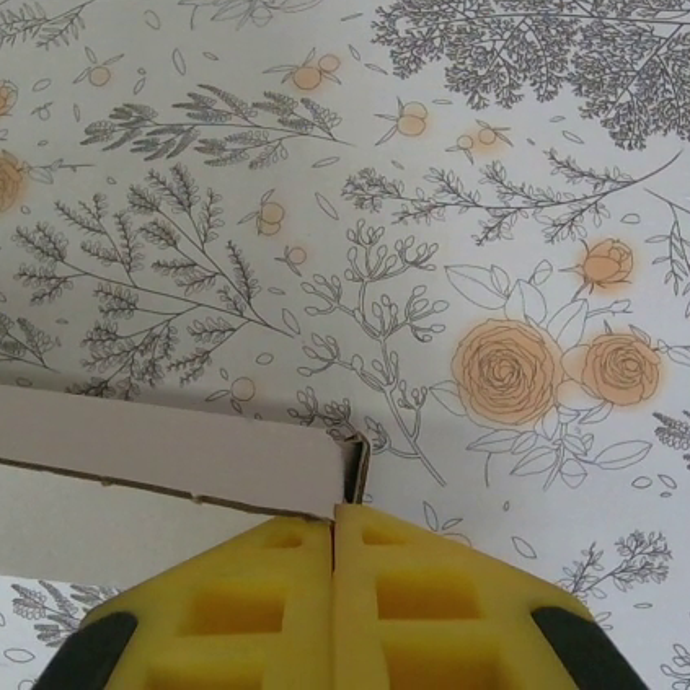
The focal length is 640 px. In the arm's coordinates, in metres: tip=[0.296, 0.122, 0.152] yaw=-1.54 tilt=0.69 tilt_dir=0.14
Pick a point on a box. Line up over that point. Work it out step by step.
Box: at (43, 462)
Going straight down, the gripper lands at: (362, 493)
Gap right in the picture ≈ -0.048 m
Gap up in the picture ≈ 0.011 m
Picture right, in the arm's axes = (cos(yaw), sin(yaw)) = (cos(-1.54), sin(-1.54)) = (0.031, -1.000)
Picture up, in the arm's axes = (-sin(yaw), cos(yaw)) = (1.000, 0.031)
Move = gap right · picture right + gap up · picture up = -0.048 · (0.031, -1.000) + 0.011 · (1.000, 0.031) = (0.010, 0.048) m
New position = tip + move = (0.296, 0.122) + (0.010, 0.048) = (0.306, 0.170) m
Distance to move = √(0.010² + 0.048²) = 0.049 m
Already lined up (within 0.02 m)? 0.049 ≥ 0.02, so no
